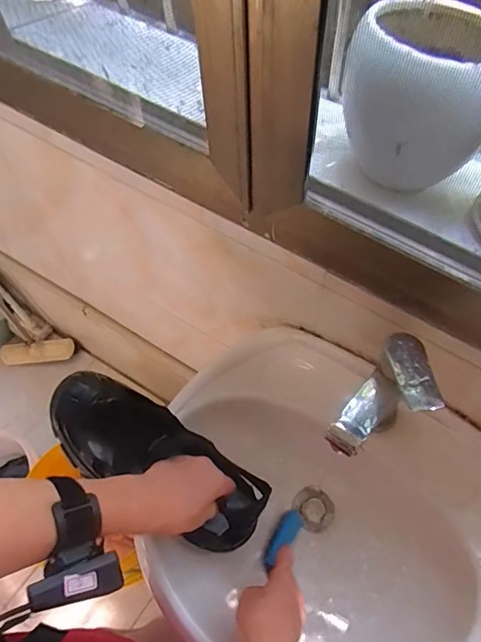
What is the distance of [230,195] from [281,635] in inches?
18.18

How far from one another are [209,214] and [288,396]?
0.253m

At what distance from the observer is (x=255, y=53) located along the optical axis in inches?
15.95

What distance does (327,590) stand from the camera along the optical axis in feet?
1.836

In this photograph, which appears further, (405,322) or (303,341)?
(303,341)

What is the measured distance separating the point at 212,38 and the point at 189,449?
38.7 centimetres

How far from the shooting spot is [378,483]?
60.7 cm

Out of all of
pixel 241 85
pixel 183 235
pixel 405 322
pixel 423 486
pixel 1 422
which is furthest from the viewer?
pixel 1 422

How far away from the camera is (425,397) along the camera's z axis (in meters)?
0.413

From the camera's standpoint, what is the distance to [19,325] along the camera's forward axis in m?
1.490

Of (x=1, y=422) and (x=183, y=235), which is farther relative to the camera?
(x=1, y=422)

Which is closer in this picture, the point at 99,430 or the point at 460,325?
the point at 460,325

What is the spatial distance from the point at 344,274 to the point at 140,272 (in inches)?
18.29

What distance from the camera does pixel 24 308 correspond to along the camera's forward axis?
4.882 ft

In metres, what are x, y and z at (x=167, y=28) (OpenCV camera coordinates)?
(-0.106, -0.439, 0.781)

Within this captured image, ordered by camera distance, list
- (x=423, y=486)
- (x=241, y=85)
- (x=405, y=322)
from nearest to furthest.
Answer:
1. (x=241, y=85)
2. (x=405, y=322)
3. (x=423, y=486)

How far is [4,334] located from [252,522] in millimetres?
1188

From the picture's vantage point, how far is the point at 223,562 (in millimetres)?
583

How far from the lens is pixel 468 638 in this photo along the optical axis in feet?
1.460

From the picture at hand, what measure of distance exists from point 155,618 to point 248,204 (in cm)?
103.3

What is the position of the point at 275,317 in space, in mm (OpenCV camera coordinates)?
(54, -1, 699)

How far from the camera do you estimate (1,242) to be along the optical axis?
1239mm

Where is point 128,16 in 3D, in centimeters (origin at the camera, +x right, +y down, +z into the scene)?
(-16.7, -46.4, 79.9)
